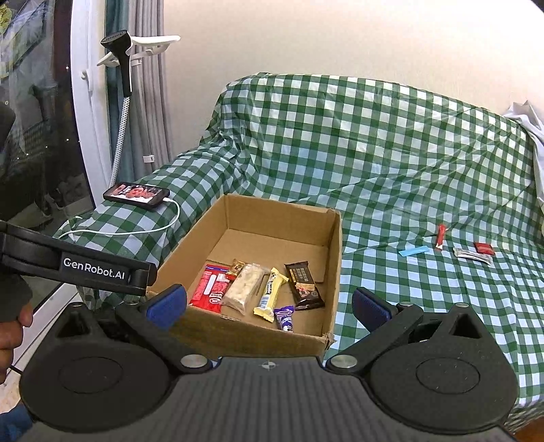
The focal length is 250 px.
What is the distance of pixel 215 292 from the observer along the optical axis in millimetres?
449

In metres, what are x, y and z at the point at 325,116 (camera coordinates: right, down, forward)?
(0.175, -0.348, 0.731)

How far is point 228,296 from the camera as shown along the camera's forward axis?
16.76 inches

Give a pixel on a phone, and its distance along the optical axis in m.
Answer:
[136, 194], 0.497 m

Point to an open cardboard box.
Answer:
(335,252)

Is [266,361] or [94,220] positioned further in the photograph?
[94,220]

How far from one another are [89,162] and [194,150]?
63.2 centimetres

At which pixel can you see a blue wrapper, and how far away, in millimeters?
(412, 251), 609 millimeters

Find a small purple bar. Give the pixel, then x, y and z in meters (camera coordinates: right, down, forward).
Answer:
(285, 317), at (0.025, 0.145, 0.393)

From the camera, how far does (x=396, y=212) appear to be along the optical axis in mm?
693

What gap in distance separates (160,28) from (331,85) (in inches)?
31.87

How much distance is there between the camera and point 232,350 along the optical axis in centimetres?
34.2

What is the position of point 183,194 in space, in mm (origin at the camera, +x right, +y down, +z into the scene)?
(-204, -76, 575)

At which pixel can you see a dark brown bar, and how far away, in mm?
(303, 284), 469 mm

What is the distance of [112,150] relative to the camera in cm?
89.3

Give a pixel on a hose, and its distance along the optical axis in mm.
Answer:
[120,136], 751 mm

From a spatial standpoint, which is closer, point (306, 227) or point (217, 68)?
point (306, 227)

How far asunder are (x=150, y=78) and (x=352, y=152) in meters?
0.875

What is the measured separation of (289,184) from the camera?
813 mm

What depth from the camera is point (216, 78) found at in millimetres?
924

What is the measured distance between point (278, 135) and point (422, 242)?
555 mm

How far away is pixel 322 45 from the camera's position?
0.740 m

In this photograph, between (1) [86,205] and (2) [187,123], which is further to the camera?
(1) [86,205]
